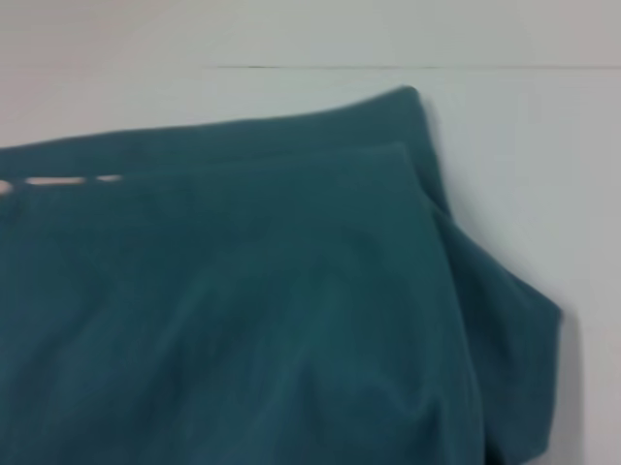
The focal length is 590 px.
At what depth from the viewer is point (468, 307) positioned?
0.27m

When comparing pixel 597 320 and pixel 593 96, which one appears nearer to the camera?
pixel 597 320

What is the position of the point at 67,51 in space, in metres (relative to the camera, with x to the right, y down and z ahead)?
(-0.178, -0.132, 0.426)

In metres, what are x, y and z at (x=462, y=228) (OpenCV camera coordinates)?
(0.074, -0.004, 0.298)

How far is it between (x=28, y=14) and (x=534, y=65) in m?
0.38

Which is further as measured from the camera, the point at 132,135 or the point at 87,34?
the point at 87,34

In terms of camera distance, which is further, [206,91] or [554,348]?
[206,91]

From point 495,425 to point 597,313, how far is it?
7.2 cm

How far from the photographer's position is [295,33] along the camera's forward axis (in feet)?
1.34

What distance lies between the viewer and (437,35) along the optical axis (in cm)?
38.9

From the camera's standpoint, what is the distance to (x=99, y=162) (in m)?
0.35

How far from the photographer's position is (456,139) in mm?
332

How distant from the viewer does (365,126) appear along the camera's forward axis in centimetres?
34.5

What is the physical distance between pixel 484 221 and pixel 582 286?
0.179ft

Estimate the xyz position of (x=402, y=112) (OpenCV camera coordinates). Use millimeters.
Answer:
(51, -73, 348)

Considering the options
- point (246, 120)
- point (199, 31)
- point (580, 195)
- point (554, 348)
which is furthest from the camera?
point (199, 31)

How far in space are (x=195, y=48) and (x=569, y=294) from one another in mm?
289

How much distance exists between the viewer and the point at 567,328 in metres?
0.27

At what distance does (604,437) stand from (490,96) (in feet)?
0.65

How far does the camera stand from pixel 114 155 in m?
0.35

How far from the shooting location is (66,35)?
440 mm

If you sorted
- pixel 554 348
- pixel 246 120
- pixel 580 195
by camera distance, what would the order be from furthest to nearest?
pixel 246 120 > pixel 580 195 > pixel 554 348

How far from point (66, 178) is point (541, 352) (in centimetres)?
27.3
